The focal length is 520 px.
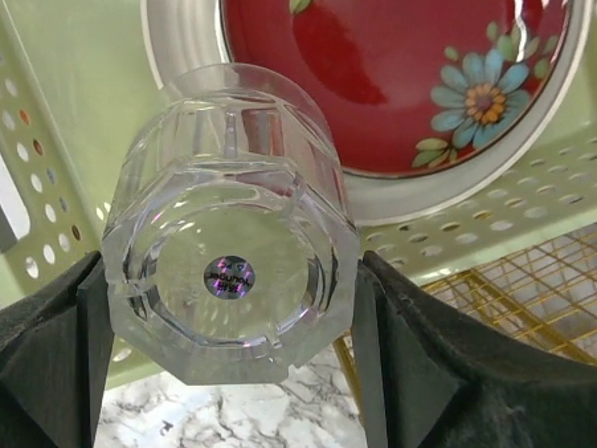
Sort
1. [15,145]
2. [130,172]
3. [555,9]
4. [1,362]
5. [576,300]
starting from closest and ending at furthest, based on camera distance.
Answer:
1. [1,362]
2. [130,172]
3. [15,145]
4. [555,9]
5. [576,300]

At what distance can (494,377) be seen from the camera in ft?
0.210

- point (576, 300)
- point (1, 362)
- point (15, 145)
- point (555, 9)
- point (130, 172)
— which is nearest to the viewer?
point (1, 362)

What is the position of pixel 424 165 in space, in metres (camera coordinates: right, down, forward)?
(0.060, -0.029, 0.253)

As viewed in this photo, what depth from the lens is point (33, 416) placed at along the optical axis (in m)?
0.082

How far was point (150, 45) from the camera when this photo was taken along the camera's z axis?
0.713 ft

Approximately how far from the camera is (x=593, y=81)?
10.49 inches

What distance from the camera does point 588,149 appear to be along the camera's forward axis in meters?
0.255

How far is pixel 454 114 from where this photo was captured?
25.4 centimetres

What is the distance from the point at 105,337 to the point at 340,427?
224 millimetres

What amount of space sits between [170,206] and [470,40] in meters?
0.190

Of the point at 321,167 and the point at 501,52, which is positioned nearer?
the point at 321,167

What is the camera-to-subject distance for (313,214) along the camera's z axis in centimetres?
11.8

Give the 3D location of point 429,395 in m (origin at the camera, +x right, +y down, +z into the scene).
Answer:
(0.020, 0.027, 0.084)

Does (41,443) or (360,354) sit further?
(360,354)

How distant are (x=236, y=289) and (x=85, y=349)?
0.123ft

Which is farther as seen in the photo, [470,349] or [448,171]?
[448,171]

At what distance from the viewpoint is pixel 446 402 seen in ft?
0.255

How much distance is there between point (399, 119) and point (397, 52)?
0.104 ft

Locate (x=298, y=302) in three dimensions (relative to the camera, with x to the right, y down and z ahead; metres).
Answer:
(0.000, 0.019, 0.130)

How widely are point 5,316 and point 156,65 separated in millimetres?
155

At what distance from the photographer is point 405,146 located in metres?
0.253

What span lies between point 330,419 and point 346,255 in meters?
0.216
